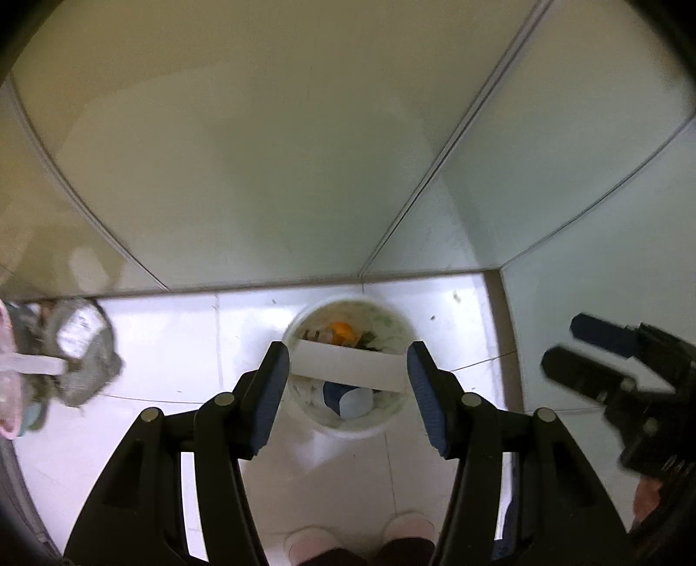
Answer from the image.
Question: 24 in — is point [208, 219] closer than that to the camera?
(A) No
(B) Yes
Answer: B

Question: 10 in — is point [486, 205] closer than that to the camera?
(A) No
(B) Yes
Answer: A

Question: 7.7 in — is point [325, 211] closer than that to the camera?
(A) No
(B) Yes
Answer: A

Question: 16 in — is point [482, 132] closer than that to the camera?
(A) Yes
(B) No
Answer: A

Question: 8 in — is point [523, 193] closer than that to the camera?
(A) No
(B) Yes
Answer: A

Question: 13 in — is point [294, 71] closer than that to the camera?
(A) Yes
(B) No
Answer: A

